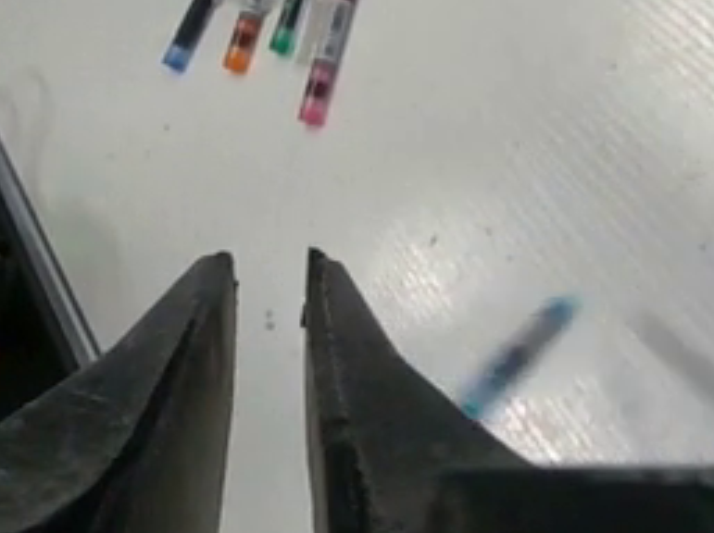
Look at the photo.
Of the spot at pixel column 104, row 309 and the spot at pixel column 418, row 276, the one sitting further away is the spot at pixel column 104, row 309.
Measured from the camera, the spot at pixel column 218, row 209 is 50.8 centimetres away.
In this image, the depth of the spot at pixel column 712, row 15 is roughly 40.7 centimetres.
The distance from the camera to the spot at pixel column 679, row 142 is 40.5 centimetres.
